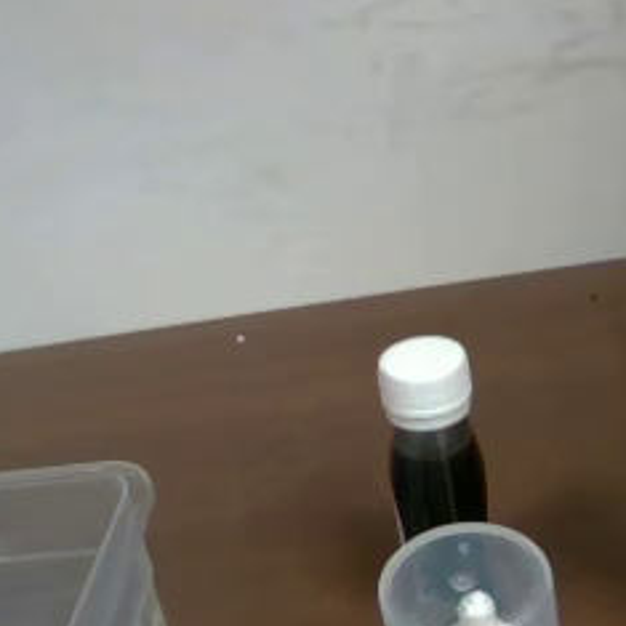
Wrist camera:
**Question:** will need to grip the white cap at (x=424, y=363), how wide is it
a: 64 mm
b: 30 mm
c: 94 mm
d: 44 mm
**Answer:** b

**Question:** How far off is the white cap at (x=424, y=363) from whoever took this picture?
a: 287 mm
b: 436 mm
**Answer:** a

